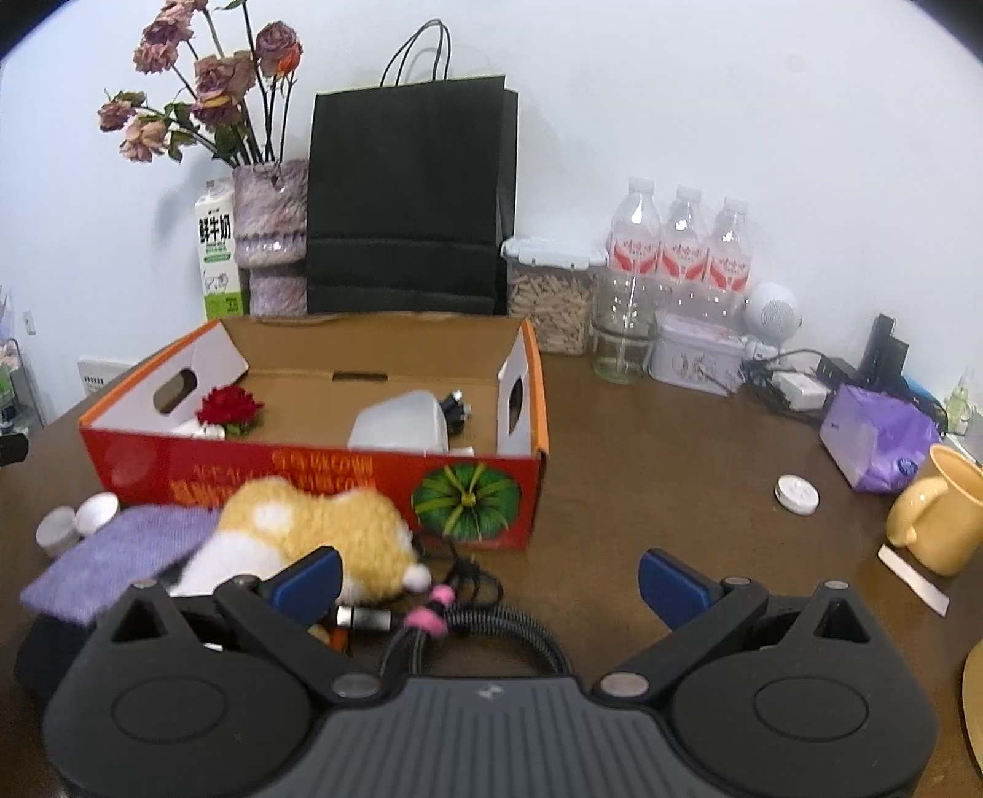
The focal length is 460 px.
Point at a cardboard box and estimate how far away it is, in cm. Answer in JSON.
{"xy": [320, 472], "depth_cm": 23.2}
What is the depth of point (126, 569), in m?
0.15
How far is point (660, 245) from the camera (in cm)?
49.3
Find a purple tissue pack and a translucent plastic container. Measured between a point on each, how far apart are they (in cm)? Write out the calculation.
Purple tissue pack: at (878, 439), depth ≈ 30.8 cm
Translucent plastic container: at (402, 424), depth ≈ 28.4 cm
Offset across the image ≈ 40.9 cm
Depth offset = 30.8 - 28.4 = 2.4 cm
Straight-line distance = √(offset across the image² + depth offset²) = √(40.9² + 2.4²) = 41.0 cm
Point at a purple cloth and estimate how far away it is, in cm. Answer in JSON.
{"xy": [123, 556], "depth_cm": 15.8}
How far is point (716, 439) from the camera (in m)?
0.39
